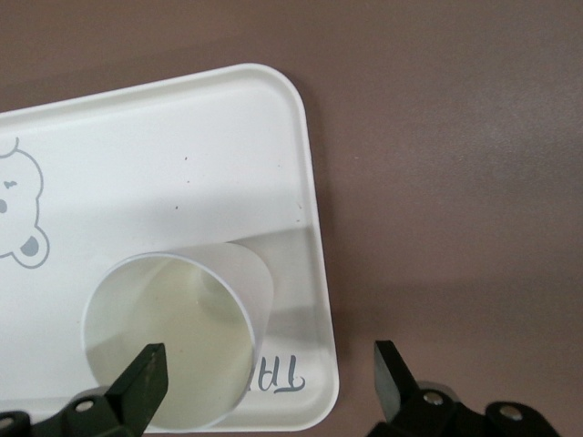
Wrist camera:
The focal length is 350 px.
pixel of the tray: (183, 154)
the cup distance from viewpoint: 18 cm
